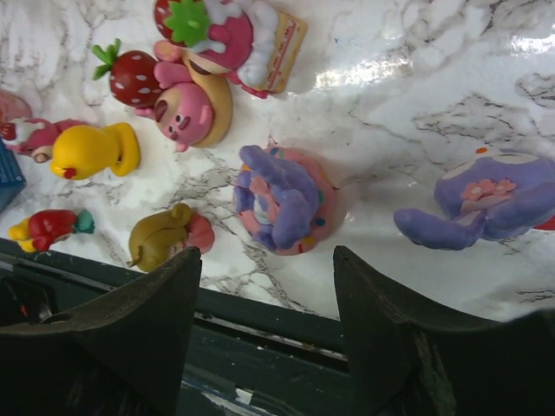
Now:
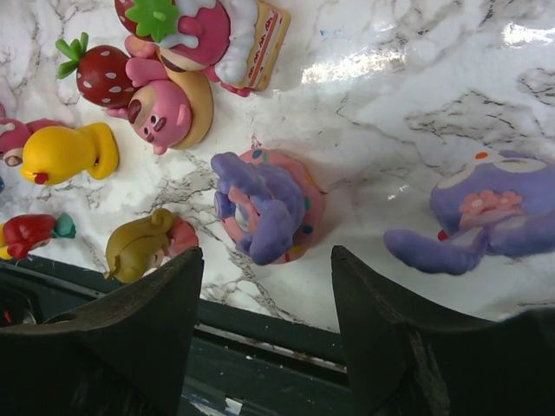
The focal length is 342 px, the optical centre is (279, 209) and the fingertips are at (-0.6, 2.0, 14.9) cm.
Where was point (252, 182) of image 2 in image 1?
[275, 171]
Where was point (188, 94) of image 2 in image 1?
[210, 95]
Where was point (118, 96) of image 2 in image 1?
[146, 97]
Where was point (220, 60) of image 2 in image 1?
[243, 64]
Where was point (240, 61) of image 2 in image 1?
[261, 66]
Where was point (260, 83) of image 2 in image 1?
[278, 86]
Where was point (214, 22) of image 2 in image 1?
[239, 30]
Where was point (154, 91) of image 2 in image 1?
[180, 92]
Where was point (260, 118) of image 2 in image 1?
[277, 118]
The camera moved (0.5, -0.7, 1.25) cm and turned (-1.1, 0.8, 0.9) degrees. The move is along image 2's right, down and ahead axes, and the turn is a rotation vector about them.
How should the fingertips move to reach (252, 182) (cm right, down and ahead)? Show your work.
In image 1: (275, 171)
Lens distortion: small
Without the rotation = (275, 171) rotated by (1.1, -0.8, -0.9) degrees = (270, 164)
Parallax in x = 270 − 252 = 18 px
Pixels from centre = 270 − 279 = -9 px
Depth = (focal length × move right − pixels from centre × move ahead) ÷ parallax = (342 × 0.5 − (-9) × 1.25) ÷ 18 = (171 − (-11.25)) ÷ 18 = 182.25 ÷ 18 = 10.1 cm
Right of the camera = (x − centre x) × depth ÷ focal length = (252 − 279) × 10.1 ÷ 342 = -0.8 cm
Down from the camera = (y − centre y) × depth ÷ focal length = (182 − 209) × 10.1 ÷ 342 = -0.8 cm
Offset = (right, down, depth) − fingertips = (-0.8, -0.8, 10.1) − (-0.6, 2.0, 14.9) = (-0.2, -2.8, -4.8) cm
If I closed now, would that point be between the fingertips? no
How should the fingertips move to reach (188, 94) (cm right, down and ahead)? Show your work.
In image 1: (210, 95)
Lens distortion: small
Without the rotation = (210, 95) rotated by (1.1, -0.8, -0.9) degrees = (203, 88)
Parallax in x = 203 − 188 = 15 px
Pixels from centre = 203 − 279 = -76 px
Depth = (focal length × move right − pixels from centre × move ahead) ÷ parallax = (342 × 0.5 − (-76) × 1.25) ÷ 15 = (171 − (-95)) ÷ 15 = 266 ÷ 15 = 17.7 cm
Right of the camera = (x − centre x) × depth ÷ focal length = (188 − 279) × 17.7 ÷ 342 = -4.7 cm
Down from the camera = (y − centre y) × depth ÷ focal length = (94 − 209) × 17.7 ÷ 342 = -6.0 cm
Offset = (right, down, depth) − fingertips = (-4.7, -6.0, 17.7) − (-0.6, 2.0, 14.9) = (-4.1, -8.0, 2.8) cm
If I closed now, would that point be between the fingertips? no
